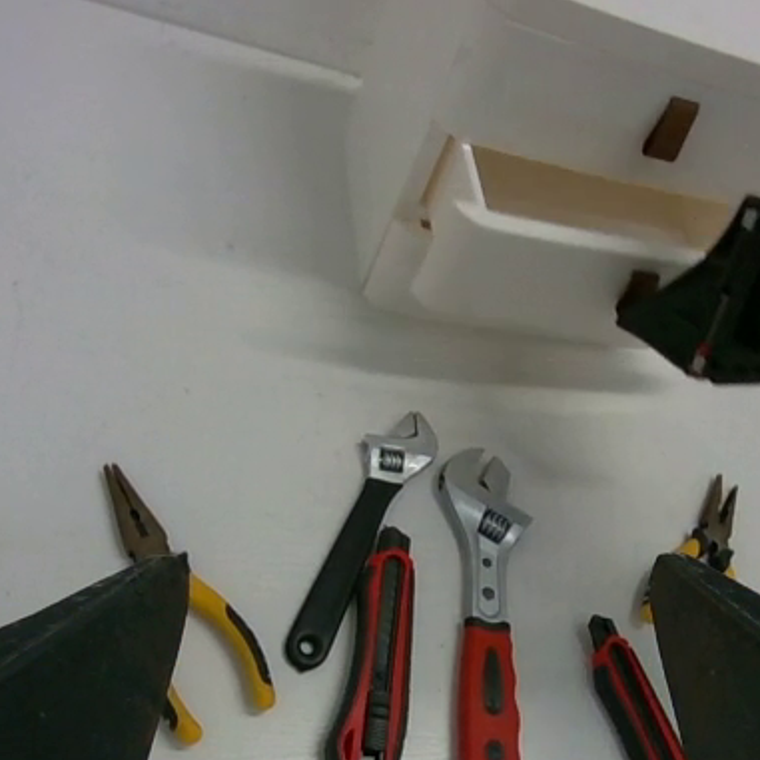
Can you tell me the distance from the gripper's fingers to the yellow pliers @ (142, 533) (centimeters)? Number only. 31.3
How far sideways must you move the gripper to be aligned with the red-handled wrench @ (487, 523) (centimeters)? right 3.3
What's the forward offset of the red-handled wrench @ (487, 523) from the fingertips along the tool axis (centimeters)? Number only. 21.6
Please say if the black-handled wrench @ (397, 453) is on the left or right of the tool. left
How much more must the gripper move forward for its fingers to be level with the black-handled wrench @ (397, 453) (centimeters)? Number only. 25.3
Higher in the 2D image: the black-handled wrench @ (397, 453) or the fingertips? the black-handled wrench @ (397, 453)
